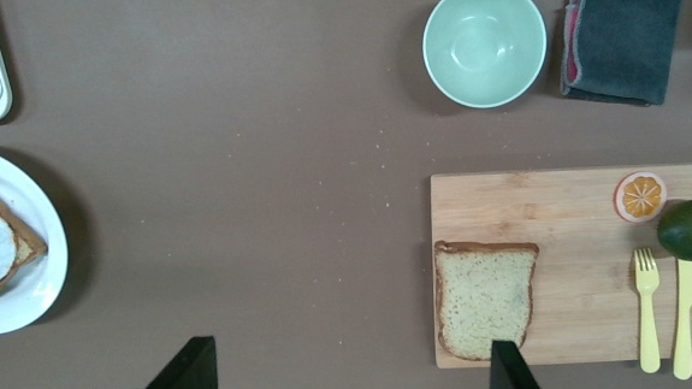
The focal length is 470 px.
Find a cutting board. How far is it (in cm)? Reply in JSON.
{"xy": [560, 210], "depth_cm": 52.1}
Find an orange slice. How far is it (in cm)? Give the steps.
Location: (640, 194)
Opposite edges: (615, 196), (666, 196)
Span in pixels = 666 - 615 = 51 px
Real span ≈ 5.6 cm
Distance from the camera = focal length * real span / span in pixels = 470 * 5.6 / 51 = 51.6 cm
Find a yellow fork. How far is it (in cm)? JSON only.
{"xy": [645, 269], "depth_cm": 52.4}
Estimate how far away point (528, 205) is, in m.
0.521
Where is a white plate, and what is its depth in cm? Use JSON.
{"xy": [36, 284], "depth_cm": 54.0}
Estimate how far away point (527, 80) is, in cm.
45.6
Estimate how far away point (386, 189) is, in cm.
53.3
